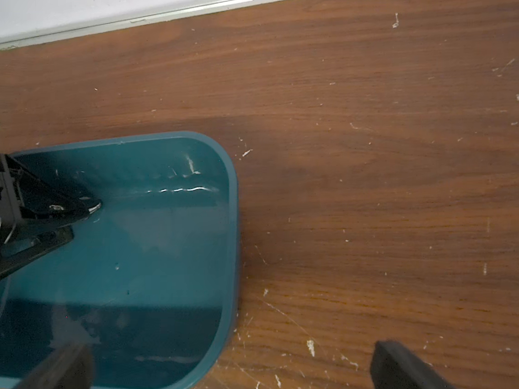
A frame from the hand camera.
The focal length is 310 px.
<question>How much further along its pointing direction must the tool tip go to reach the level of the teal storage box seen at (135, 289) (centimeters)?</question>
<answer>13.4 cm</answer>
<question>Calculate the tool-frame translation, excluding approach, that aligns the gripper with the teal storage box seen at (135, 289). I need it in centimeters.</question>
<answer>left: 7.1 cm; down: 10.4 cm</answer>
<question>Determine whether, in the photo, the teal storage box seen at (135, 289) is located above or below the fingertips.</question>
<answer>above</answer>
